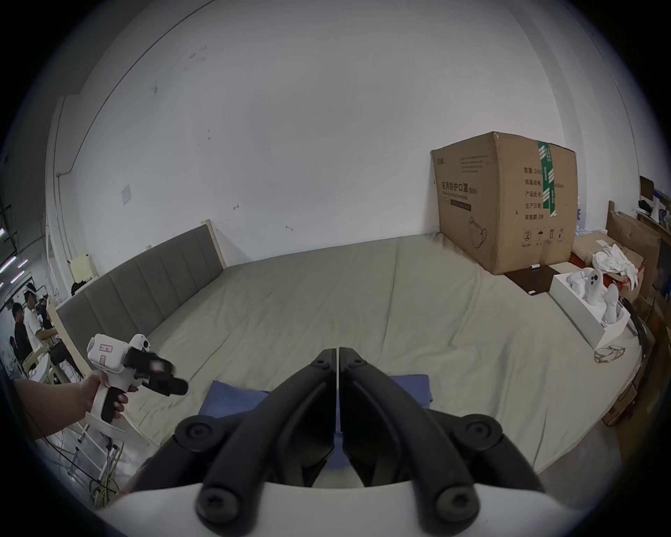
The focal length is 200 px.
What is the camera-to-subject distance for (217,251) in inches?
50.87

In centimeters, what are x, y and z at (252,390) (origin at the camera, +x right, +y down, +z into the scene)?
(-18.3, 26.8, 35.9)

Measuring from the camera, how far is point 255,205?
1170mm

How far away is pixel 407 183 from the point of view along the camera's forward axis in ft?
3.40

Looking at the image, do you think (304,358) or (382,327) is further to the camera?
(382,327)

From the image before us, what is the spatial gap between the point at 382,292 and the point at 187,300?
3.497ft

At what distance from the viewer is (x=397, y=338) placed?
0.44 metres

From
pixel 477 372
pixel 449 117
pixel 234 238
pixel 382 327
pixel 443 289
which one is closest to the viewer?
pixel 477 372

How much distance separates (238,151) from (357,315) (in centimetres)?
120.7

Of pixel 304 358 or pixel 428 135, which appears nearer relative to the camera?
pixel 304 358

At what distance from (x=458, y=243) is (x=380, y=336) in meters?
0.72

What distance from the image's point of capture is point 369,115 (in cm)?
88.6

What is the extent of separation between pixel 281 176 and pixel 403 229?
80.6 cm

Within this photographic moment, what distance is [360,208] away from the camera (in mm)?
1128

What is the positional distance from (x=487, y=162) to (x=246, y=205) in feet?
4.27

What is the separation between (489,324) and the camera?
0.39 metres

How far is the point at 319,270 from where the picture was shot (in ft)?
3.00

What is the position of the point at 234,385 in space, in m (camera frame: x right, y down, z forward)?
(-0.240, 0.277, 0.380)

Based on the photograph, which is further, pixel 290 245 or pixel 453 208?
pixel 290 245

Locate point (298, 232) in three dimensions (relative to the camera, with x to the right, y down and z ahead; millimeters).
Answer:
(-229, -230, 1222)

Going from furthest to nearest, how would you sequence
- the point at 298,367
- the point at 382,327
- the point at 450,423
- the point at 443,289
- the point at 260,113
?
the point at 260,113
the point at 443,289
the point at 382,327
the point at 298,367
the point at 450,423

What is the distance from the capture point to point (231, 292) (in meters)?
0.89

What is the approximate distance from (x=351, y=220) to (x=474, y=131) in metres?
1.00
